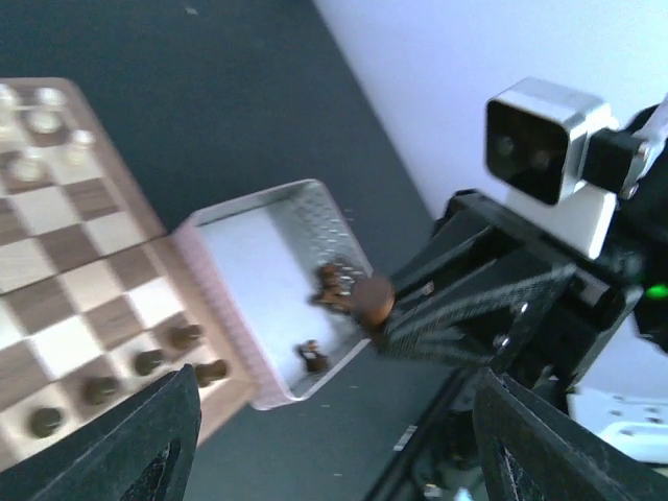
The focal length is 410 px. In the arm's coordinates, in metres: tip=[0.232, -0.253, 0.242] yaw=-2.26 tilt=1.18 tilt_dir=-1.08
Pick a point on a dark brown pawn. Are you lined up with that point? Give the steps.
Dark brown pawn: pixel (45, 420)
Where the gripper would land if it went straight down: (76, 467)
Gap right in the picture ≈ -0.030 m
Gap up in the picture ≈ 0.016 m
Picture right, in the arm's axes = (cos(yaw), sin(yaw)) = (cos(-2.26), sin(-2.26)) = (-0.636, -0.772)
Picture up, in the arm's axes = (-sin(yaw), cos(yaw)) = (0.772, -0.636)
Move = gap right × picture right + gap up × picture up = -0.030 × (-0.636, -0.772) + 0.016 × (0.772, -0.636) = (0.031, 0.013) m
New position = tip + move = (0.232, -0.253) + (0.031, 0.013) = (0.263, -0.240) m
Length of the move = √(0.031² + 0.013²) = 0.034 m
Lined up (within 0.02 m)? 0.034 ≥ 0.02, so no
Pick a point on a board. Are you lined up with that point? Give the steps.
Board: pixel (98, 291)
Where the gripper would land if it went straight down: (76, 467)
Gap right in the picture ≈ -0.026 m (measured parallel to the ground, though from here the point appears right of the landing spot)
Gap up in the picture ≈ 0.101 m
Picture right, in the arm's axes = (cos(yaw), sin(yaw)) = (cos(-2.26), sin(-2.26)) = (-0.636, -0.772)
Picture up, in the arm's axes = (-sin(yaw), cos(yaw)) = (0.772, -0.636)
Move = gap right × picture right + gap up × picture up = -0.026 × (-0.636, -0.772) + 0.101 × (0.772, -0.636) = (0.095, -0.044) m
New position = tip + move = (0.232, -0.253) + (0.095, -0.044) = (0.327, -0.297) m
Length of the move = √(0.095² + (-0.044)²) = 0.105 m
Lined up (within 0.02 m)? 0.105 ≥ 0.02, so no
